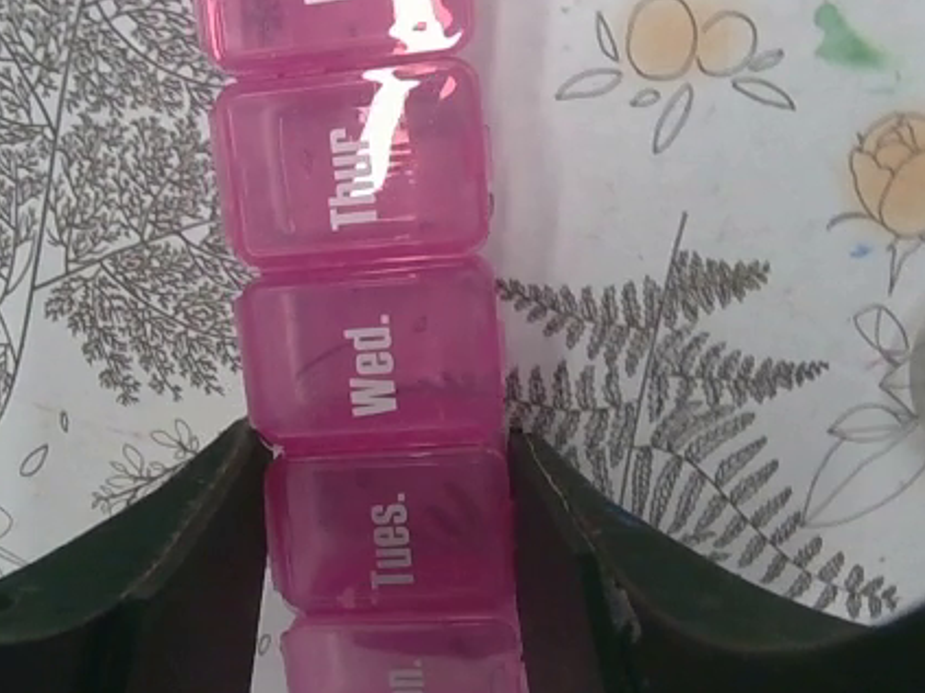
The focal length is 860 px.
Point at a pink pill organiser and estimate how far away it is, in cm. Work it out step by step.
Pixel: (346, 167)
Endpoints: (222, 182), (487, 153)
Apparent size = sqrt((487 - 222)^2 + (182 - 153)^2) = 267 px
True size ≈ 3.9 cm
Depth = focal length * true size / apparent size = 860 * 3.9 / 267 = 12.6 cm
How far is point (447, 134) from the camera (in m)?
0.120
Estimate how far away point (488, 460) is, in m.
0.131
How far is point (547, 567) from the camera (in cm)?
11.2
